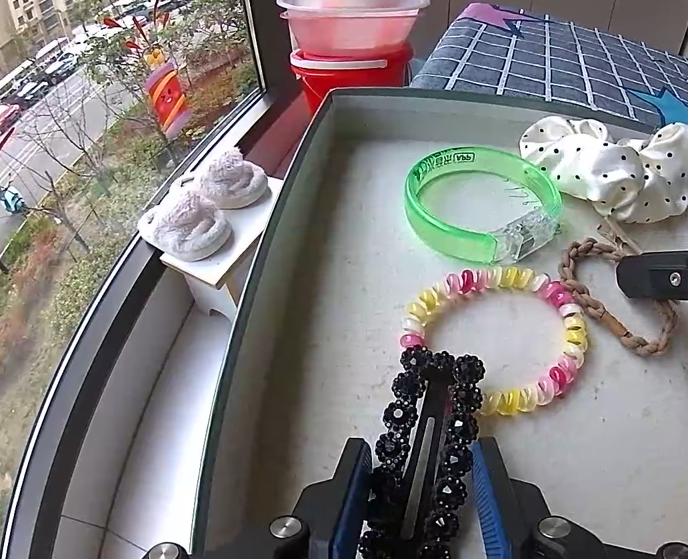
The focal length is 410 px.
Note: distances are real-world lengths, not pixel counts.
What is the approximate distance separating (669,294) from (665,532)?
0.300 ft

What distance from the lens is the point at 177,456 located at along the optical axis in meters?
0.713

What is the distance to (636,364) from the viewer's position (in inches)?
5.19

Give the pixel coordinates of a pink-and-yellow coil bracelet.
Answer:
(499,336)

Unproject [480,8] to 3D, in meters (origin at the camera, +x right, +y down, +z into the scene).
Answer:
(0.173, -0.412, 0.491)

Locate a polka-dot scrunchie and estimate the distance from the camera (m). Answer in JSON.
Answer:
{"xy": [612, 169], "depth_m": 0.161}

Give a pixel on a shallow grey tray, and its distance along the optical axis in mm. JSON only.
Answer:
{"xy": [299, 169], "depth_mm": 186}

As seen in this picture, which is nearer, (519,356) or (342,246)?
(519,356)

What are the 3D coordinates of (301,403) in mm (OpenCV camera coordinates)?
(-16, 44, 143)

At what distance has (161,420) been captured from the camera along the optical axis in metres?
0.763

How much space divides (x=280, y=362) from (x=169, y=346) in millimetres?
811

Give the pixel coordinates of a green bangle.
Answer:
(479, 202)

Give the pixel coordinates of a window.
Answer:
(52, 156)

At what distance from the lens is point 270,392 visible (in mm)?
139

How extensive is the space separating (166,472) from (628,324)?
31.84 inches

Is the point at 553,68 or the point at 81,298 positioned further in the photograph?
the point at 81,298

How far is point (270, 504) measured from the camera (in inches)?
4.68

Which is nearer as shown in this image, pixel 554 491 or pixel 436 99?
pixel 554 491

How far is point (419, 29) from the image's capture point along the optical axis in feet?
4.421

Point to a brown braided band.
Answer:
(612, 302)

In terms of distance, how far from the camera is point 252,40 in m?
1.064

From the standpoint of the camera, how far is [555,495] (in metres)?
0.107
